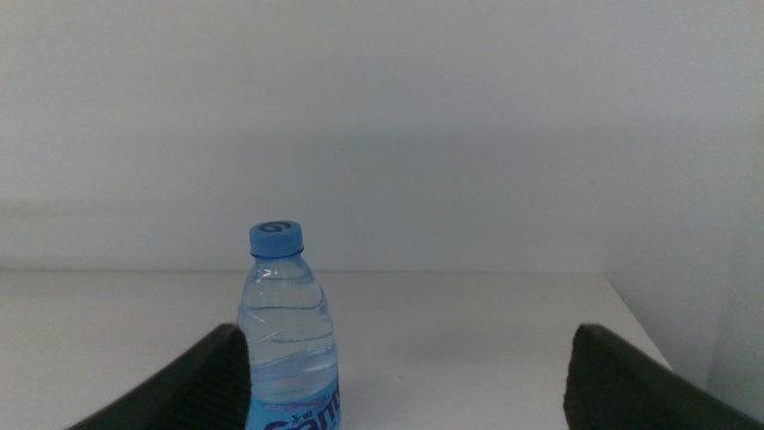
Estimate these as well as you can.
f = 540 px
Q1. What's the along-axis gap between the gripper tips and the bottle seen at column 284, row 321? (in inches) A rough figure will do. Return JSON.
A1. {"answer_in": 7}

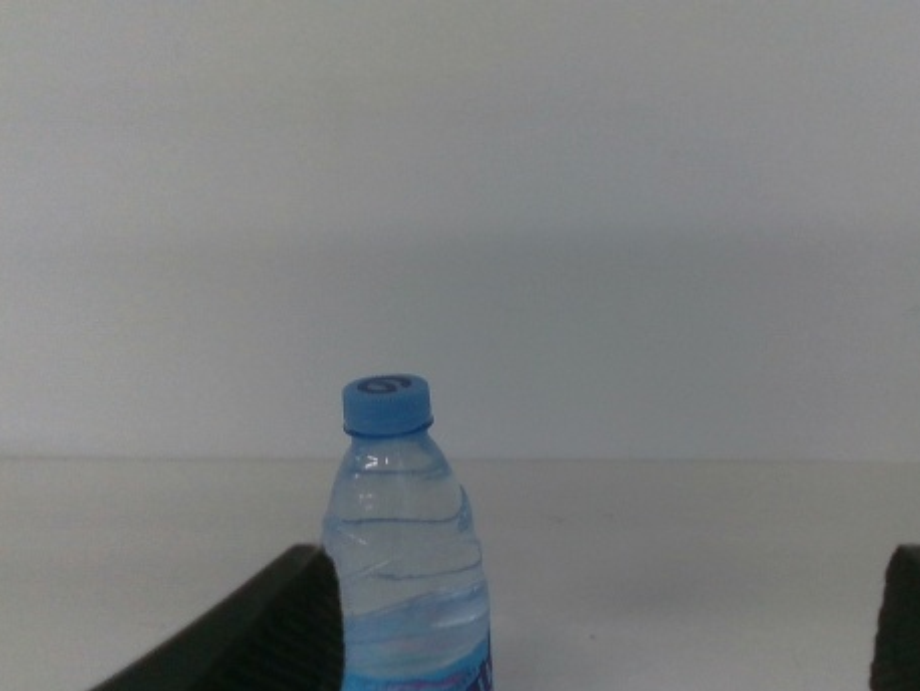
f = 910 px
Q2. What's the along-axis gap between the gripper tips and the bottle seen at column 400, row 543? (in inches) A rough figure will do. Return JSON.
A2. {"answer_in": 7}

